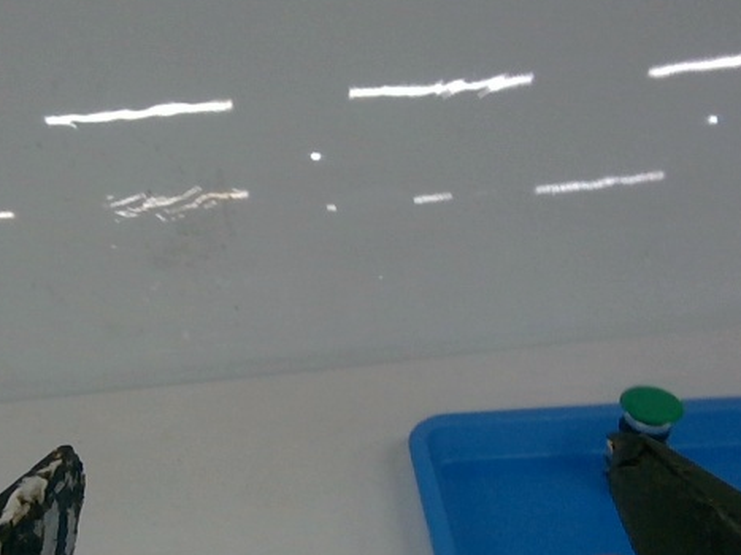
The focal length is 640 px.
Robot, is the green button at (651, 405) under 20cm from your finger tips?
Nope
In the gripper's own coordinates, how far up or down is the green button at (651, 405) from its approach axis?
Down 19.2cm
